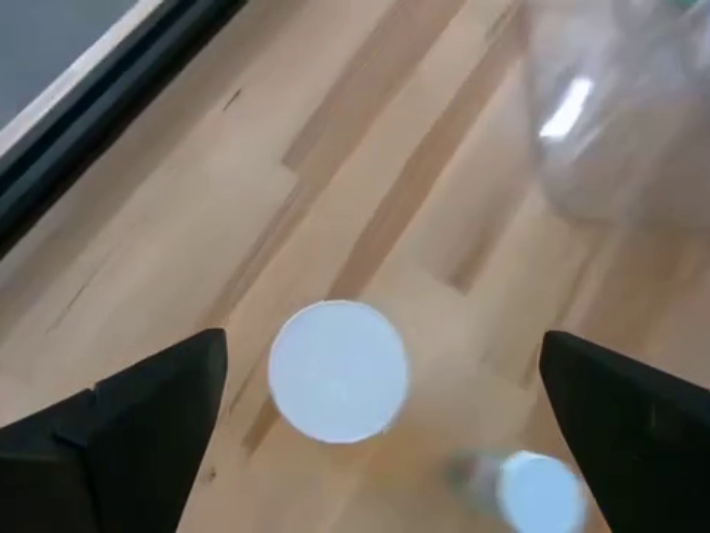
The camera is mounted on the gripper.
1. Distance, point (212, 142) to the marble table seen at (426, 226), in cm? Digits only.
marble table not found
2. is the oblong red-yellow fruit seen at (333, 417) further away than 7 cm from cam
not in this picture
